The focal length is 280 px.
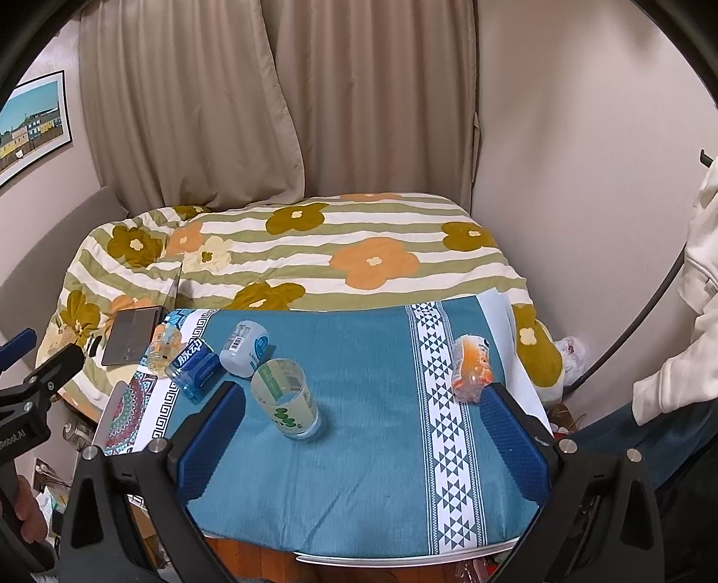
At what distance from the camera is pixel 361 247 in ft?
3.251

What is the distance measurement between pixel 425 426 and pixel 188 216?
1.565 m

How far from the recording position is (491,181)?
119.0cm

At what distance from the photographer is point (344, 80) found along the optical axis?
110.2 centimetres

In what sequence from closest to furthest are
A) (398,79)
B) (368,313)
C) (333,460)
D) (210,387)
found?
1. (333,460)
2. (210,387)
3. (368,313)
4. (398,79)

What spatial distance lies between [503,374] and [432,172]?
134.0 cm

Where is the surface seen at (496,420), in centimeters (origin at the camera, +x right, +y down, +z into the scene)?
(5.5, 5.1, 9.4)

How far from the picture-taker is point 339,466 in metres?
0.305

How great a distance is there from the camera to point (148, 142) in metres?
1.054

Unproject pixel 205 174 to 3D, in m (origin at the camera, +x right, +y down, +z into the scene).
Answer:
(-0.856, -0.667, 1.306)

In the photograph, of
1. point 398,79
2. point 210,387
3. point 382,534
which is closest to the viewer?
point 382,534

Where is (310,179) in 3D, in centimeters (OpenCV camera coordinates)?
(-25.9, -60.9, 142.1)

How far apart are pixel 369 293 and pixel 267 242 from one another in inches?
19.50

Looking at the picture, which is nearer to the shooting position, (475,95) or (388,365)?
(388,365)

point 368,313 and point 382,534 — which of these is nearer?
point 382,534

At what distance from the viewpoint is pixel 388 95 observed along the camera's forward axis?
1.163 meters

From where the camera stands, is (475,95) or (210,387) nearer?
(210,387)

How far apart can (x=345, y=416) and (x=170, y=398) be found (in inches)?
11.89

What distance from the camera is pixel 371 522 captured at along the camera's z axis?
0.247 m

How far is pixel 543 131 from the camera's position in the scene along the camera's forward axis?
0.723 meters

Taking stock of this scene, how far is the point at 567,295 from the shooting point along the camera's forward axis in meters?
0.743

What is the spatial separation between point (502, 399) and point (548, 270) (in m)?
0.989

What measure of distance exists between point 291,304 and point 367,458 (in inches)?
22.34
